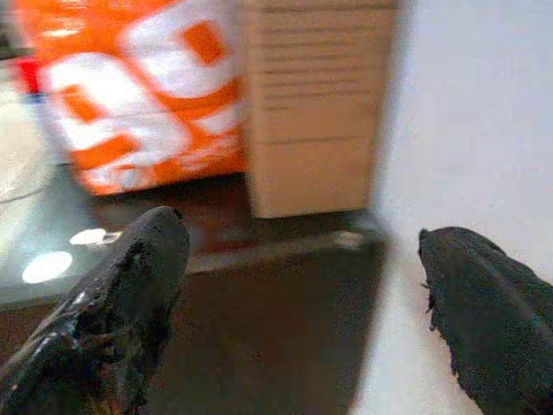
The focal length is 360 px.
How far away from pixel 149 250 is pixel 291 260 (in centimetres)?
39.4

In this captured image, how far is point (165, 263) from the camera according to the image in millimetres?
85

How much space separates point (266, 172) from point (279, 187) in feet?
0.09

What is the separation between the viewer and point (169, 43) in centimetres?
47.2

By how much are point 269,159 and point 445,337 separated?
0.39m

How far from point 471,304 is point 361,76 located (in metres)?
0.39

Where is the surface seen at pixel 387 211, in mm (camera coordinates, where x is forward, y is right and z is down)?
(501, 154, 6)

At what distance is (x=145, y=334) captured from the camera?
0.236ft

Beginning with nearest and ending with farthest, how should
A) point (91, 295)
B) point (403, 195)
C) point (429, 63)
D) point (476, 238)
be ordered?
point (91, 295) → point (476, 238) → point (429, 63) → point (403, 195)

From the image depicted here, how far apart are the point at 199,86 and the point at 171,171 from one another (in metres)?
0.14

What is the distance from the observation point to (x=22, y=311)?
0.42 meters

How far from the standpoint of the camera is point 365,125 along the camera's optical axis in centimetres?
45.6

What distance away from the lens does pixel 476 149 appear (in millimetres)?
324

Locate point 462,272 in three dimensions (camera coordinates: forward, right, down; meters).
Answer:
(0.082, 0.043, 0.015)

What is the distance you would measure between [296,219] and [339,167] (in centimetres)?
9.7

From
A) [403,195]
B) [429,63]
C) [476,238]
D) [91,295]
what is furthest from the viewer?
[403,195]

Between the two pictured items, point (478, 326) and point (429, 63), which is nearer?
point (478, 326)

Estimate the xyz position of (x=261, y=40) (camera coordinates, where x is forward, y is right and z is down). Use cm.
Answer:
(38.1, -1.6, -17.9)

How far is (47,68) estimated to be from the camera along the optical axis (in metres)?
0.49

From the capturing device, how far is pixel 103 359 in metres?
0.06

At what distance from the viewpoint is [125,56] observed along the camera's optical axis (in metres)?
0.47

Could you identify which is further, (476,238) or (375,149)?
(375,149)

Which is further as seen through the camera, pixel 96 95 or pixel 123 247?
pixel 96 95
